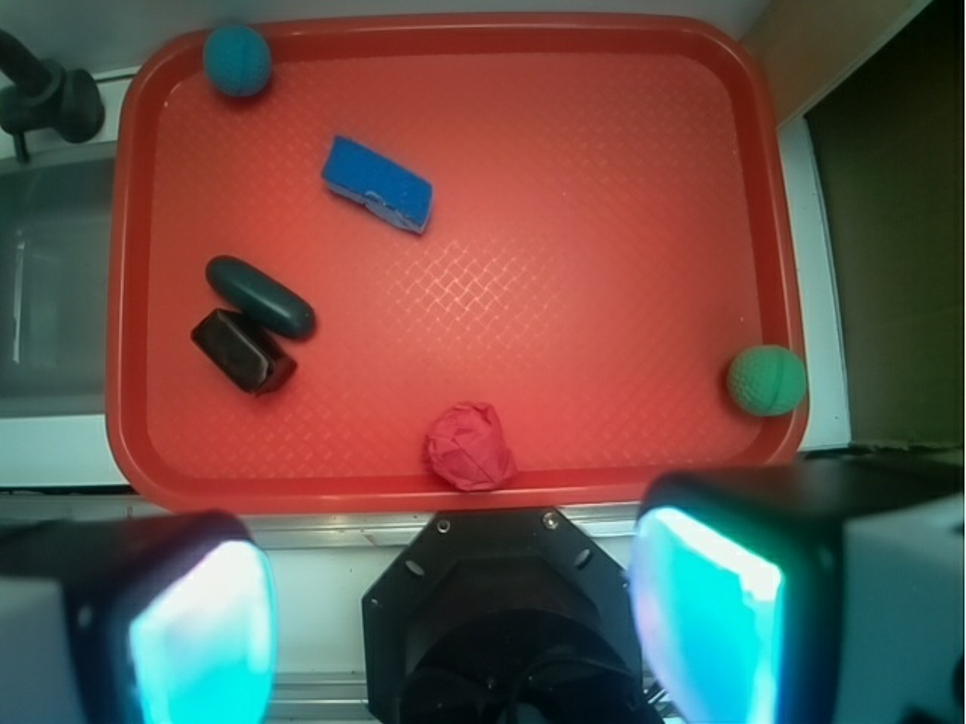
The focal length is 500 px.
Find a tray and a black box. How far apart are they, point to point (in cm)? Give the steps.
Tray: at (604, 227), depth ~ 30.8 cm
Black box: at (243, 349), depth ~ 25.7 cm
Offset across the image ~ 21.7 cm
Depth offset = 30.8 - 25.7 = 5.1 cm
Distance = sqrt(offset across the image**2 + depth offset**2) = sqrt(21.7**2 + 5.1**2) = 22.3 cm
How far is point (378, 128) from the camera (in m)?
0.310
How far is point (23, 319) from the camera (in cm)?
30.4
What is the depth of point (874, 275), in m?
0.287
